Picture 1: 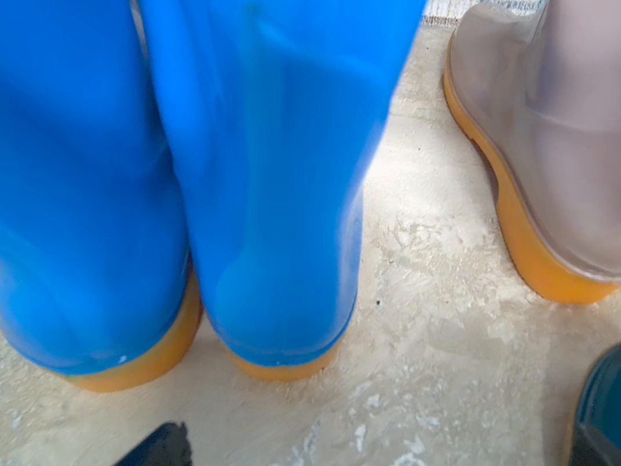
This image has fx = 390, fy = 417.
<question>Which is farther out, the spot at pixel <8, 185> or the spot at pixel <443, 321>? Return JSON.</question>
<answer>{"estimate": "spot at pixel <443, 321>"}</answer>
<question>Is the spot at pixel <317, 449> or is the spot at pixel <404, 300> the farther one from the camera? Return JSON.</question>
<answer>{"estimate": "spot at pixel <404, 300>"}</answer>
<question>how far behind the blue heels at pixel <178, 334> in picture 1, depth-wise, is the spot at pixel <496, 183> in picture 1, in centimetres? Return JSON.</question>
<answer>{"estimate_cm": 6.6}</answer>
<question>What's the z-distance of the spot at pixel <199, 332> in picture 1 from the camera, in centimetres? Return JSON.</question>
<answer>{"estimate_cm": 19.0}</answer>
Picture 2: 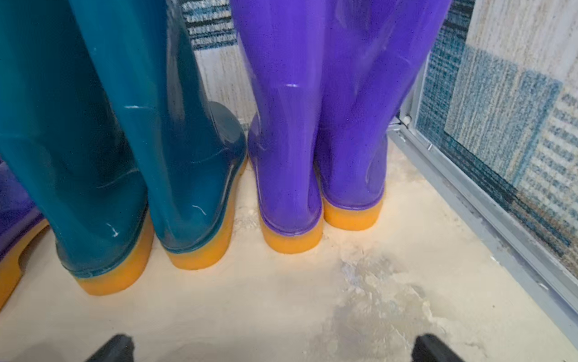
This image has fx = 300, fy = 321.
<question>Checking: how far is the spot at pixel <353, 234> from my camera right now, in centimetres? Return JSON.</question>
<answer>{"estimate_cm": 29.2}</answer>
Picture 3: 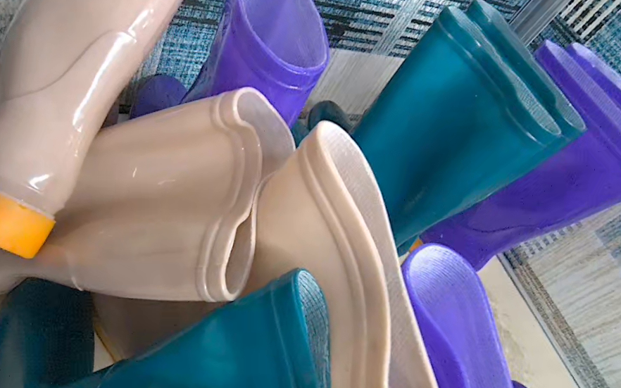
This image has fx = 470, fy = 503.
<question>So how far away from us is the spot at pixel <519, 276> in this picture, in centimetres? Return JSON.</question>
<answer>{"estimate_cm": 80.7}</answer>
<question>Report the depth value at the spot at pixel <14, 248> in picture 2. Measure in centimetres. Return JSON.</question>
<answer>{"estimate_cm": 26.3}</answer>
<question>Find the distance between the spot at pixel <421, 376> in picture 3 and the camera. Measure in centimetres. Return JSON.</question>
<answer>{"estimate_cm": 21.0}</answer>
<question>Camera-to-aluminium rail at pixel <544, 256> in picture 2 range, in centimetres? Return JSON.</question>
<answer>{"estimate_cm": 30.0}</answer>
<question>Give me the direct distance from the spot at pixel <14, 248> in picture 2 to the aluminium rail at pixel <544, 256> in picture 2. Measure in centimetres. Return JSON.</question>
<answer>{"estimate_cm": 49.1}</answer>
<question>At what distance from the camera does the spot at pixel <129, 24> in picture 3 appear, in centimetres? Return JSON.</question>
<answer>{"estimate_cm": 30.6}</answer>
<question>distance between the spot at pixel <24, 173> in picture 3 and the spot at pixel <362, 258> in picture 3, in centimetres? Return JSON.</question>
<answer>{"estimate_cm": 21.1}</answer>
